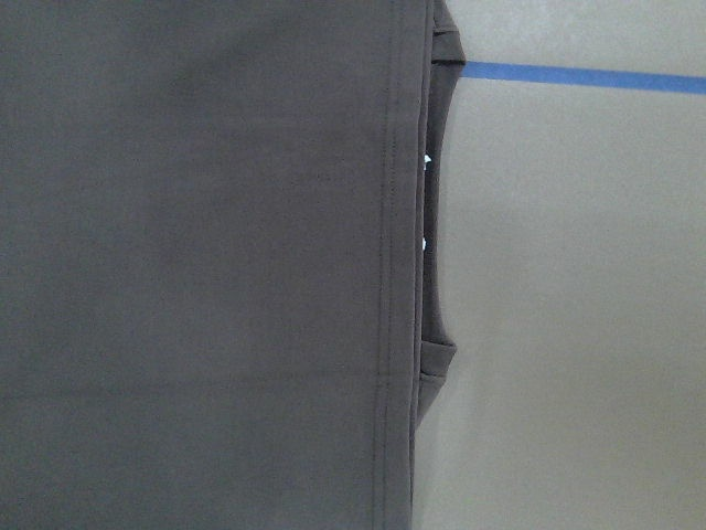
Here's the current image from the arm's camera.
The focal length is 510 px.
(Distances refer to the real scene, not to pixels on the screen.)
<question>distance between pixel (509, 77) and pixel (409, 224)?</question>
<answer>106 mm.</answer>
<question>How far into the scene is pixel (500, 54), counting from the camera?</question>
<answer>305 mm.</answer>
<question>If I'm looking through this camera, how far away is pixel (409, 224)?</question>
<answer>297 mm.</answer>
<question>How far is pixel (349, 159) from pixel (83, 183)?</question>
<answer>164 mm.</answer>
